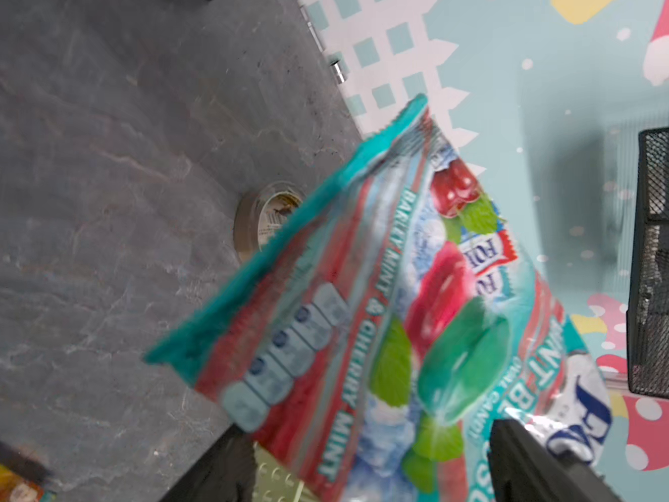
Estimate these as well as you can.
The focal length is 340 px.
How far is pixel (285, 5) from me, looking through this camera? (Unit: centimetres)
That's 39.1 cm.
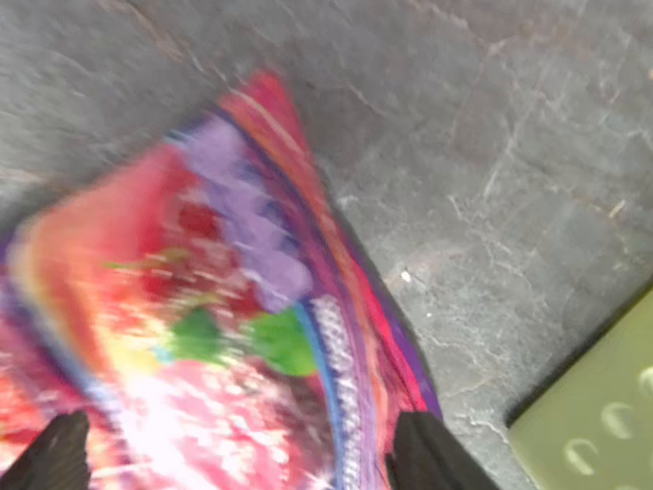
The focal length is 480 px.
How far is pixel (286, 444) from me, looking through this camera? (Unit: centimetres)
That's 12.4 cm.
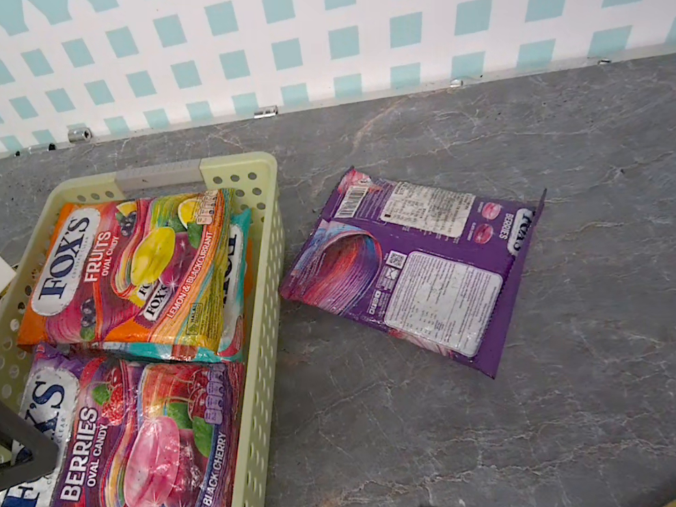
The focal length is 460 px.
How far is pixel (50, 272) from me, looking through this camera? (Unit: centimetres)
That's 31.9 cm.
